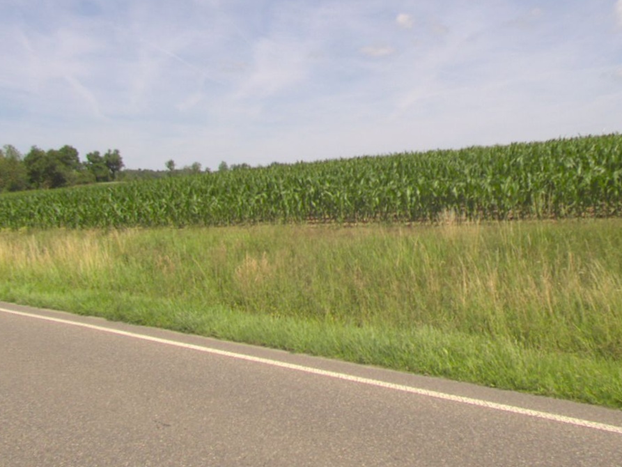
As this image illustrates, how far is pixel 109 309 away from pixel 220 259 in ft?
10.5

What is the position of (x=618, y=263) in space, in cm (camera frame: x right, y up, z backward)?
(402, -38, -889)

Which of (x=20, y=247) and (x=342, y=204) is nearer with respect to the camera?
(x=342, y=204)

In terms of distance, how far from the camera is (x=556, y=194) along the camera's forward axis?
40.3 feet

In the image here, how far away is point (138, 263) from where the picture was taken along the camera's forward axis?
14.9m

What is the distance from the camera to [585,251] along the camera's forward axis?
9426 mm

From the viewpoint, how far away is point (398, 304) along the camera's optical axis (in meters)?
10.1

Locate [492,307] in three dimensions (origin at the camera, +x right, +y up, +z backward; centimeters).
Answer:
(219, -87, -831)

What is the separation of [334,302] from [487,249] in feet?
8.05

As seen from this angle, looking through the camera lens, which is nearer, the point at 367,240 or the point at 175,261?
the point at 367,240

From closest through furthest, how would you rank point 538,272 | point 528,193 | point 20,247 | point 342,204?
1. point 538,272
2. point 528,193
3. point 342,204
4. point 20,247

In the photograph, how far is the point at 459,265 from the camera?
33.3ft

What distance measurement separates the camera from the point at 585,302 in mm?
8007

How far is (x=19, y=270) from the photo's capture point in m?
17.5

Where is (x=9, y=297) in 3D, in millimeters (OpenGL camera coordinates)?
(-5426, -1103, -12975)

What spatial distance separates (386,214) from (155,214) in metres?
7.84

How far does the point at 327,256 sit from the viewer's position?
1203 centimetres

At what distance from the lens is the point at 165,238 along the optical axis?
16.3m

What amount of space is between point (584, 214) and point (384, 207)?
464 centimetres

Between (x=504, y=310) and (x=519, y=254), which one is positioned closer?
(x=504, y=310)

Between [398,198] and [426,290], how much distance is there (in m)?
4.32

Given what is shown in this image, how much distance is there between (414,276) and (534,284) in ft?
6.18

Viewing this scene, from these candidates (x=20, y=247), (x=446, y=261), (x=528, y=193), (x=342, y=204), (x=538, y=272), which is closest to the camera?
(x=538, y=272)
